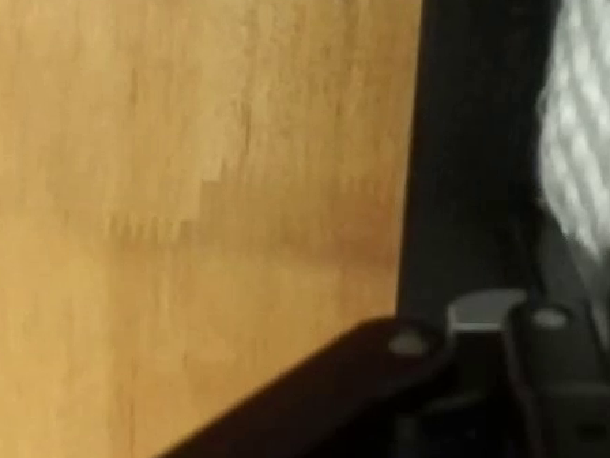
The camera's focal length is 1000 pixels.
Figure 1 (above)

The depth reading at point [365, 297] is 0.240 m.
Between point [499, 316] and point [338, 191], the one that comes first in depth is point [499, 316].
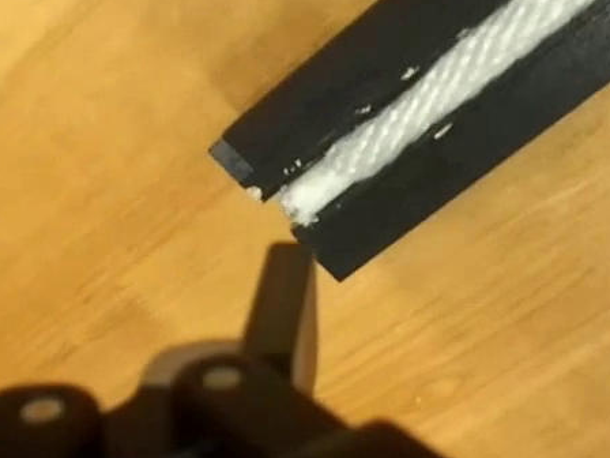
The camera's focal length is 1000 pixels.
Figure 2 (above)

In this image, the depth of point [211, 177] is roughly 0.415 m.
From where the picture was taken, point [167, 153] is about 0.414 m away.
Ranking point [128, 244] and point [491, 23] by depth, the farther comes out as point [128, 244].
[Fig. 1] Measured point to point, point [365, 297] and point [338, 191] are 0.028 m apart.
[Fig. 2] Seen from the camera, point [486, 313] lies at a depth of 0.421 m.
